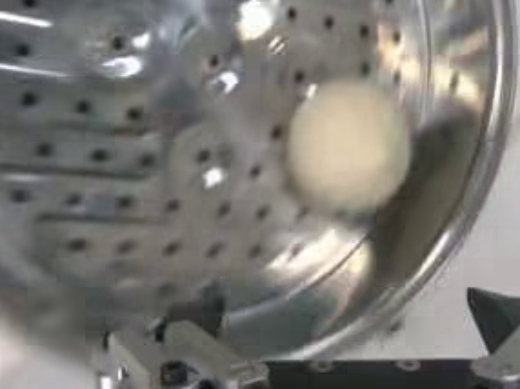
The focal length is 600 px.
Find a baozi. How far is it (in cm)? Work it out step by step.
Position in the image: (350, 146)
Edges: (349, 77), (349, 217)
Size in pixels = 217 - 77 = 140 px
True size ~ 8.0 cm
Depth = focal length * true size / size in pixels = 600 * 8.0 / 140 = 34.3 cm
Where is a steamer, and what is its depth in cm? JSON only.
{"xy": [62, 59], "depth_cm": 28.9}
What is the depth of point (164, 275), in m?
0.325
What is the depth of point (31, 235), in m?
0.290
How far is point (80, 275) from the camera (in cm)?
30.4
